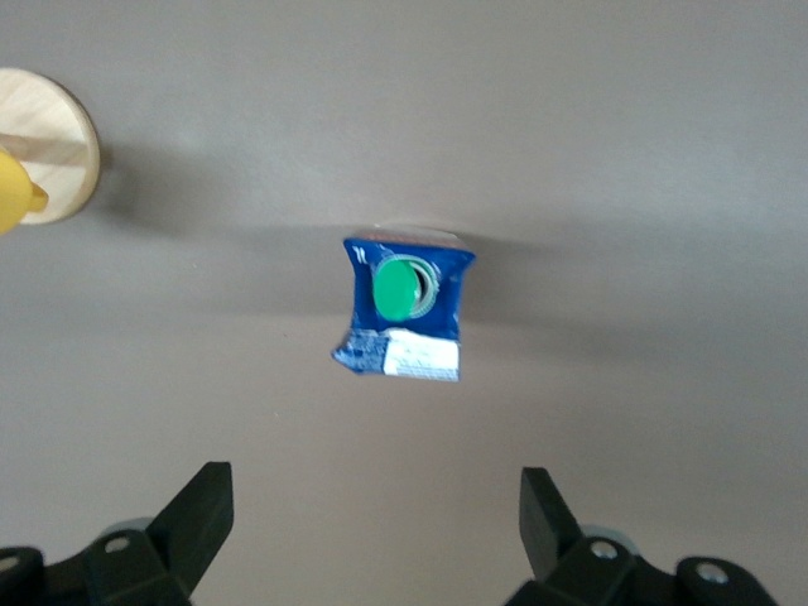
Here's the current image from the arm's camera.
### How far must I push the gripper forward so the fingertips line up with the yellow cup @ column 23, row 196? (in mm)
166 millimeters

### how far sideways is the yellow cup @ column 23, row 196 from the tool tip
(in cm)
Left: 24.4 centimeters

